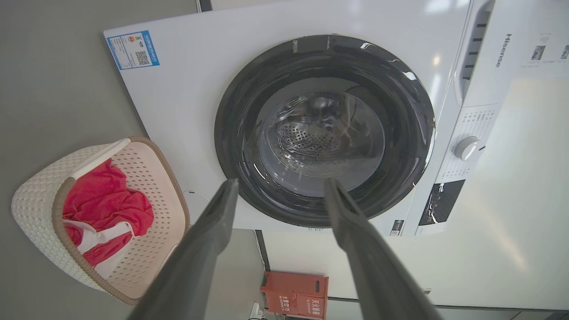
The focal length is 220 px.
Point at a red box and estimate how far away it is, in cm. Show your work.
Location: (295, 295)
Edge pixels: (263, 292), (327, 298)
Span in the image = √((327 − 263)² + (298 − 292)²) = 64 px
Physical span ≈ 48.4 cm
Distance from the camera = focal length × physical span ÷ span in the image = 220 × 48.4 ÷ 64 = 166.4 cm
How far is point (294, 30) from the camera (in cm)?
41.4
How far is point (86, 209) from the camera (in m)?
0.41
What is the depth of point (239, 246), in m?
1.21
